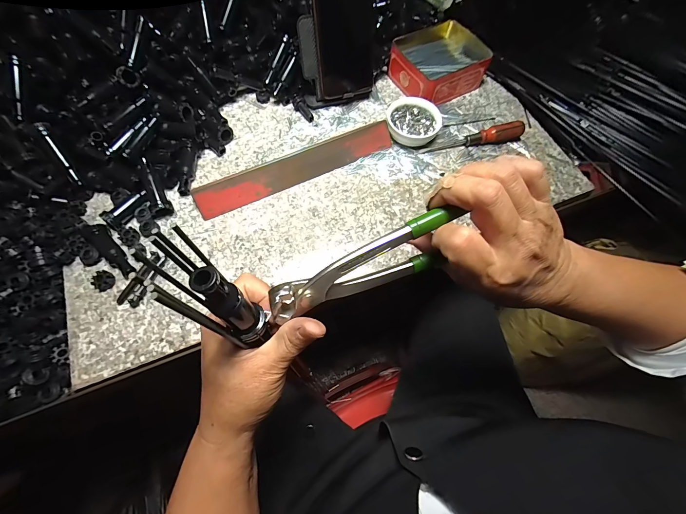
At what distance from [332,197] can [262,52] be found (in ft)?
0.814

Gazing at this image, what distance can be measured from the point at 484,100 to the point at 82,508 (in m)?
1.439

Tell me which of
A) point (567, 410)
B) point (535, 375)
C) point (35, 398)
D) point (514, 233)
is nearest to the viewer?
point (514, 233)

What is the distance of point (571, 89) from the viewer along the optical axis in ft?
1.533

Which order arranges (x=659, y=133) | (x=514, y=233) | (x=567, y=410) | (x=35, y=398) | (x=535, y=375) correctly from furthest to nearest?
(x=567, y=410)
(x=535, y=375)
(x=659, y=133)
(x=35, y=398)
(x=514, y=233)

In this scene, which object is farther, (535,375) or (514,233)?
(535,375)

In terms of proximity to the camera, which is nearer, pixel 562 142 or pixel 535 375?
pixel 562 142

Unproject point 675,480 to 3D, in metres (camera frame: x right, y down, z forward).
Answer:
(0.175, 0.118, 0.161)

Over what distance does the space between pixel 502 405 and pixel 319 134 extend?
44.5 cm

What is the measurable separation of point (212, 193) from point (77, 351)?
0.206m

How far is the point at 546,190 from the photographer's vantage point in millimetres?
189

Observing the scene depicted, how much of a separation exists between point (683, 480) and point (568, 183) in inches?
13.96

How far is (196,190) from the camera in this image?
350mm

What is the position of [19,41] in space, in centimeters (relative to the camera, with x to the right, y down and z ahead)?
(-36.6, -24.4, 34.7)

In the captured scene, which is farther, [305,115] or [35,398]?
[305,115]

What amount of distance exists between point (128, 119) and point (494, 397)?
23.37 inches

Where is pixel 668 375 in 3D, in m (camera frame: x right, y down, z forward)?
(0.255, 0.093, 0.241)

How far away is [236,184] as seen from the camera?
365 mm

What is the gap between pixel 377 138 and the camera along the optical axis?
0.421 metres

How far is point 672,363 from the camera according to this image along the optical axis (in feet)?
0.806

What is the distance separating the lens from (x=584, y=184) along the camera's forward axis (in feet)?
1.352

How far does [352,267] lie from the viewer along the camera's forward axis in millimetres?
196

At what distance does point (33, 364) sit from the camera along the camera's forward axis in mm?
291
